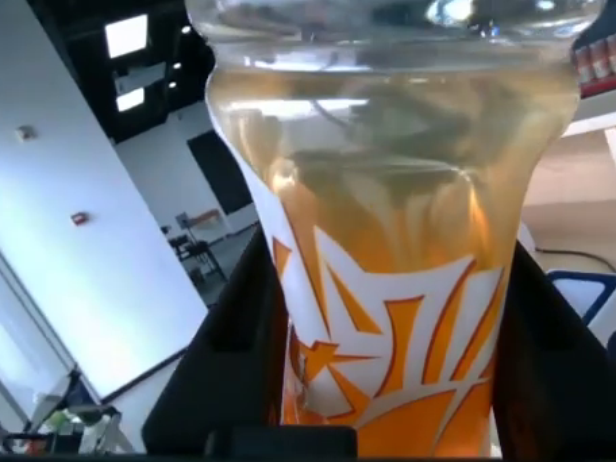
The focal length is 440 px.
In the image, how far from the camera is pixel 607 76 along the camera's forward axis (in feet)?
6.31

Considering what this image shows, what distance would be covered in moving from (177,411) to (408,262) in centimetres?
4.4

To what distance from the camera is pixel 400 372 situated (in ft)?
0.27

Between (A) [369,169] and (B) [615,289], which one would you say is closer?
(A) [369,169]

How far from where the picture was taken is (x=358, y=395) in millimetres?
85

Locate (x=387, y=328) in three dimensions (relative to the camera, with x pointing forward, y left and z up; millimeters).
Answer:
(79, -14, -18)

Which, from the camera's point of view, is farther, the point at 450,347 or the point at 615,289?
the point at 615,289

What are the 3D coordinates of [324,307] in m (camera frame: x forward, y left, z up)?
(0.080, -0.003, -0.014)

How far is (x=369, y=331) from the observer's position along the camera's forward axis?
8.0 cm

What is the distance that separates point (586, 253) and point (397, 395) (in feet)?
2.14

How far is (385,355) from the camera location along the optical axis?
8.1 cm

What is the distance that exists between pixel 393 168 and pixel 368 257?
0.052 feet

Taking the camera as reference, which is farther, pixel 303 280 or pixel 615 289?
pixel 615 289

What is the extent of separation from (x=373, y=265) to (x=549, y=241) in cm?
74.3

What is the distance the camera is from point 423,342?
8.0 centimetres

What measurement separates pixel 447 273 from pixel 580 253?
0.66 meters

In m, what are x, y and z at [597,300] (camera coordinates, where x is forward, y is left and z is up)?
(0.400, -0.278, -0.067)

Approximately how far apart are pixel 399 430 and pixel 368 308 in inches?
1.14

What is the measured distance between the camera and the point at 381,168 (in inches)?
2.74

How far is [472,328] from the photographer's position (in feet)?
0.26

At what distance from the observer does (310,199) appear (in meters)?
0.07
